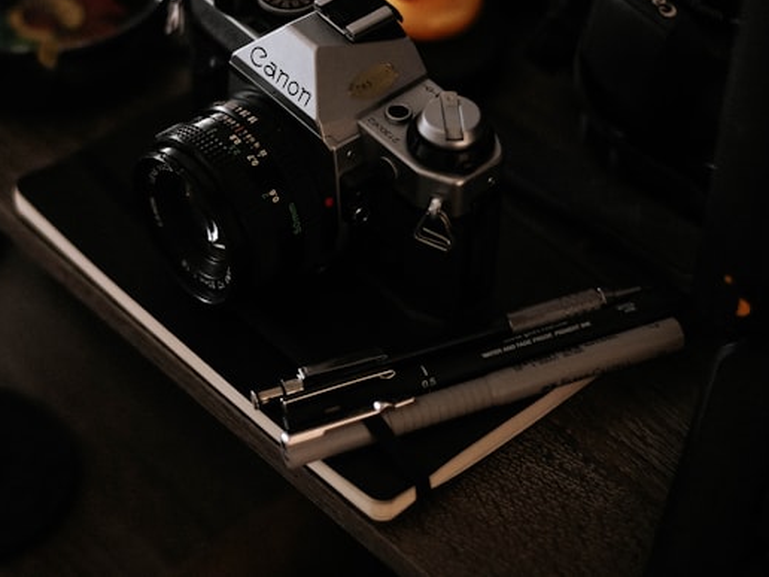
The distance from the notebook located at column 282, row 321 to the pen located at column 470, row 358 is 7cm.
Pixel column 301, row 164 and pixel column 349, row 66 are 4cm apart.
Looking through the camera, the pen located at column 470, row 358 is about 80cm away.
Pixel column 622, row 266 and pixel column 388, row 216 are 10cm apart.
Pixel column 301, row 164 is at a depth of 80cm.
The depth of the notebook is 82cm.
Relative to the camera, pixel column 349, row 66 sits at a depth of 79cm.
